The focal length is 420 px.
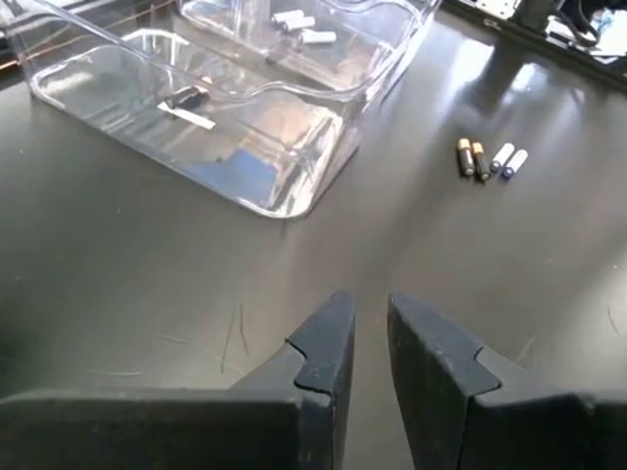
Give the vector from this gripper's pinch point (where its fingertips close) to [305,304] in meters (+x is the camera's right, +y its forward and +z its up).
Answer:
(-0.020, 0.148, -0.022)

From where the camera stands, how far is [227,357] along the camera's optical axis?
227 mm

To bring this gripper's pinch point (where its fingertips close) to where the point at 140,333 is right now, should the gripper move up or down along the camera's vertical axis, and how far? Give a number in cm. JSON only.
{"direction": "down", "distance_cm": 3.2}

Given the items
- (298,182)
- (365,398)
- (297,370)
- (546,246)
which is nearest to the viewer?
(297,370)

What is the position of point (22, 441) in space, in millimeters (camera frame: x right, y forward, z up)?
(-25, 37, -18)

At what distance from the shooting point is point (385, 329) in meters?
0.258

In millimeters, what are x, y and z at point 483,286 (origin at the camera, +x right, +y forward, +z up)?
(122, 297, -37)

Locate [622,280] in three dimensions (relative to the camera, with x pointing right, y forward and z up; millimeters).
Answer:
(254, 333, -37)

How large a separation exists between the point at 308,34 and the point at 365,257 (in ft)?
0.989

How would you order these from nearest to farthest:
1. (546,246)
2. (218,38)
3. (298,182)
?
(298,182) < (546,246) < (218,38)

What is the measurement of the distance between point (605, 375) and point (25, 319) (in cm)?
34.8

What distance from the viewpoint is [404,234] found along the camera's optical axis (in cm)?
31.4

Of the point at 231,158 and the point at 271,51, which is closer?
the point at 231,158

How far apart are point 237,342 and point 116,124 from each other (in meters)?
0.182

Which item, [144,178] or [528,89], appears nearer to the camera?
[144,178]

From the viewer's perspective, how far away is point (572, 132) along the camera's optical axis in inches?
18.92

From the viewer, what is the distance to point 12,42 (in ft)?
0.964

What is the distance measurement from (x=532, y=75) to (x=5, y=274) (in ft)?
2.017

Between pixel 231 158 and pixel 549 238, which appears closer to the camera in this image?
pixel 231 158

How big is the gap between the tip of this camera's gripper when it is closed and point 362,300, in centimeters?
16.2

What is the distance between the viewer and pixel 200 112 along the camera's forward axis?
267mm

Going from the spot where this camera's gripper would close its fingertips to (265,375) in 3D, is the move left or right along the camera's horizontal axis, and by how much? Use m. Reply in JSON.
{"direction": "left", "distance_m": 0.022}

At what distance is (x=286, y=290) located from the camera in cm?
26.1

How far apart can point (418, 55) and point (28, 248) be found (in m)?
0.458

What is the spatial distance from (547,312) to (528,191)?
5.31 inches

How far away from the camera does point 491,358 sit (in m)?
0.068

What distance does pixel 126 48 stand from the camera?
0.817ft
